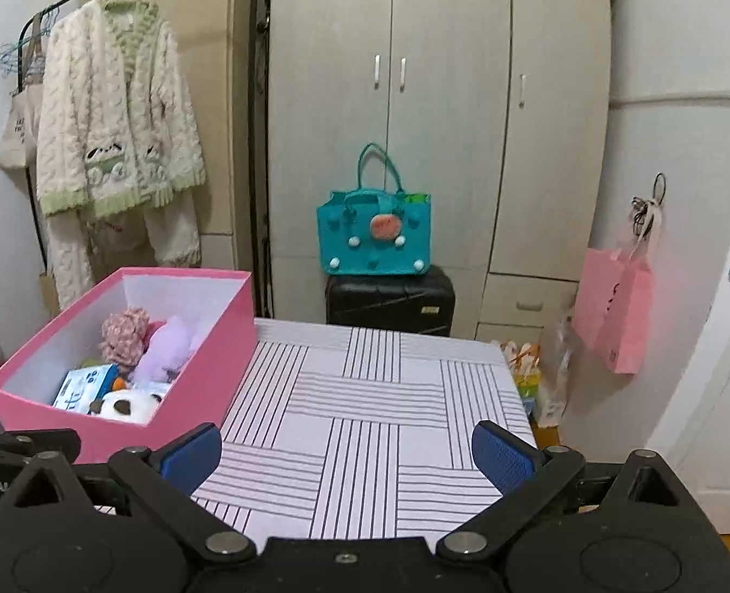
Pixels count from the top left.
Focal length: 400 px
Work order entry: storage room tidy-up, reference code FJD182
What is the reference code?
The reference code is FJD182.
How far does the striped table at (378, 421) lie from the point of view of this shot (mm)?
418 millimeters
What's the camera-distance offset of the black suitcase at (389, 298) beyond the blue-white tissue pack at (80, 387) (mm)?
721 millimeters
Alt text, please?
A gripper points across a line-patterned table toward a teal bag on a black suitcase, with a pink box of soft toys to the left.
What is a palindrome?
A palindrome is a word or phrase that reads the same forwards and backwards, such as "level".
Compute the norm of the vector from the blue-white tissue pack at (80, 387) to the point at (148, 372). Give it in mm.
88 millimeters
Find the distance between the teal bag at (372, 237) and the camera. Give it in mm.
1046 millimeters
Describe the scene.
A robot gripper with blue pads faces a table covered in a black-and-white line pattern, with a pink open box of soft toys at the left. Behind it are pale wardrobe doors and a teal bag resting on a black suitcase. Fluffy cream clothes hang on the left, and a pink bag hangs on the right wall.
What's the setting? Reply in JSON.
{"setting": "indoor room with wardrobe and table"}
